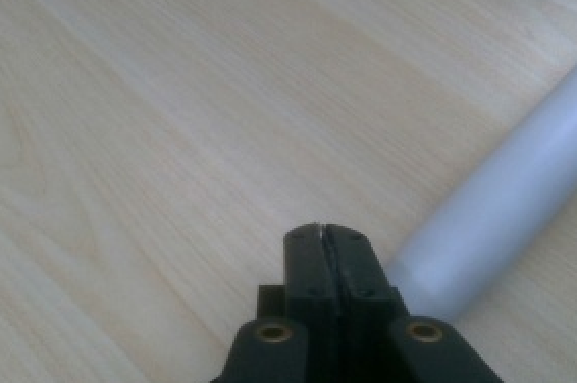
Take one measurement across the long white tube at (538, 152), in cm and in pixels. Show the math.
Physical span: about 2.4 cm
Edge pixels: (514, 129), (575, 186)
Span in pixels = sqrt((575 - 514)^2 + (186 - 129)^2) = 83 px
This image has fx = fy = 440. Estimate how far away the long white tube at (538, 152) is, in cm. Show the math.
Depth = focal length * physical span / span in pixels = 440 * 2.4 / 83 = 12.7 cm
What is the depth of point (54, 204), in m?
0.141
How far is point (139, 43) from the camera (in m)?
0.170
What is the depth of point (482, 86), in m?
0.161
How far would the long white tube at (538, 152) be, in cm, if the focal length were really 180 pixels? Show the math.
Depth = focal length * physical span / span in pixels = 180 * 2.4 / 83 = 5.2 cm
